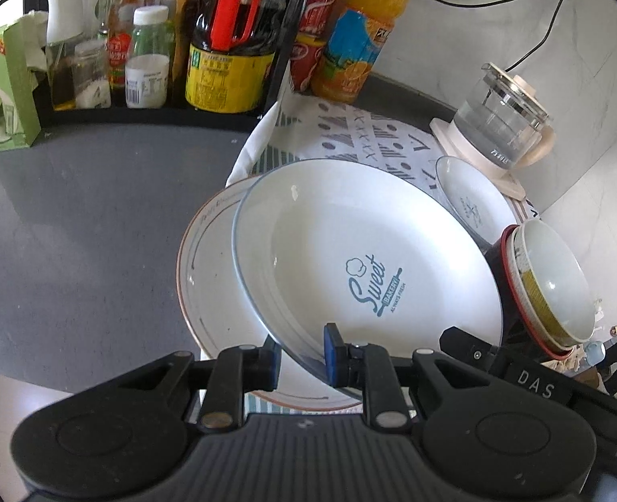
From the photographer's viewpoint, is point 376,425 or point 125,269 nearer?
point 376,425

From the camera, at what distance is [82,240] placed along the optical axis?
0.711 ft

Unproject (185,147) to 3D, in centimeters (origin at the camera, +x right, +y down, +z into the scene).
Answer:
(-14.2, -12.2, 31.3)

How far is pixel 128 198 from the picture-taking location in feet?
0.837

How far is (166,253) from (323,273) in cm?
14.0

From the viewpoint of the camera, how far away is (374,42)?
36.5cm

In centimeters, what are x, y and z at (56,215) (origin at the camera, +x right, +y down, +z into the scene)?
(-25.0, -3.8, 21.7)

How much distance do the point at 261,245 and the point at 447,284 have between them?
154 mm

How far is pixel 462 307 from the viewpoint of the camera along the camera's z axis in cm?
21.4

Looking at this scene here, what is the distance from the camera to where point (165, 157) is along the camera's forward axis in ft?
0.970

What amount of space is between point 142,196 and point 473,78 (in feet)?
2.183

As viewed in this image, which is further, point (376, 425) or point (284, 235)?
point (284, 235)

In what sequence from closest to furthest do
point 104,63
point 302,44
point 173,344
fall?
point 173,344 → point 104,63 → point 302,44

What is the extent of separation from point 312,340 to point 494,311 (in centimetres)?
14.5

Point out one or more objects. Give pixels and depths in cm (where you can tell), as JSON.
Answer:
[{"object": "glass kettle", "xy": [500, 118]}, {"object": "small white plate", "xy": [468, 202], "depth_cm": 43.2}, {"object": "larger flat plate", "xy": [206, 274], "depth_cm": 21.2}]

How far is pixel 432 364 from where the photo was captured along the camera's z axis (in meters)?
0.085

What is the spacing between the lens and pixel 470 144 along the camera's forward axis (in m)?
0.457

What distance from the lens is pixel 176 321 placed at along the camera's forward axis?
21.4cm
